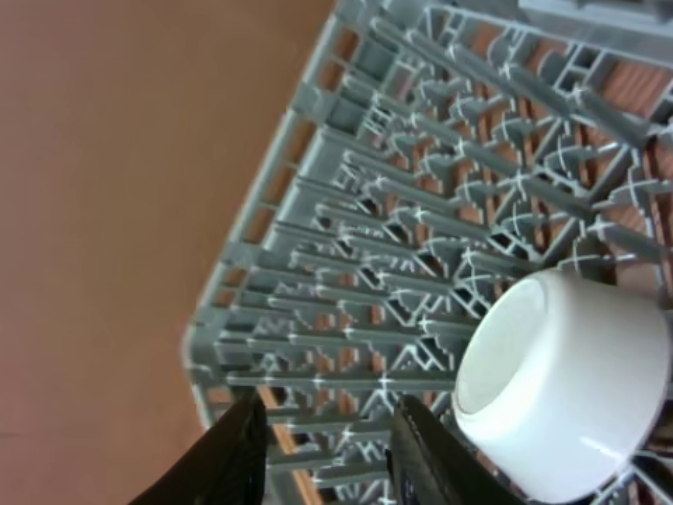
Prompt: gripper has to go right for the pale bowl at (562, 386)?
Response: Yes

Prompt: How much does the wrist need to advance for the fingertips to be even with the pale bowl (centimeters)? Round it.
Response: 9 cm

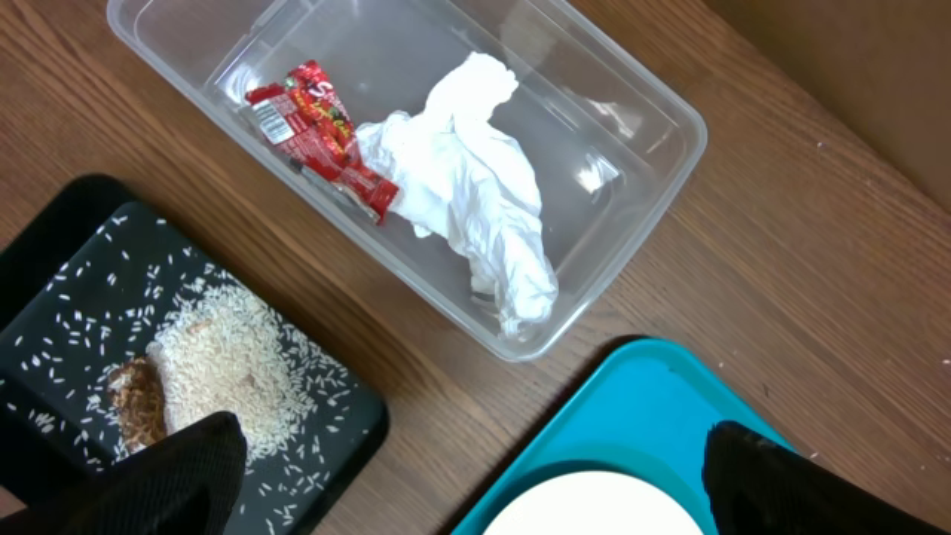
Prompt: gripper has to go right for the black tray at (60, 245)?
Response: No

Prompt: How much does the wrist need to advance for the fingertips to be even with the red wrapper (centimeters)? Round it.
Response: 29 cm

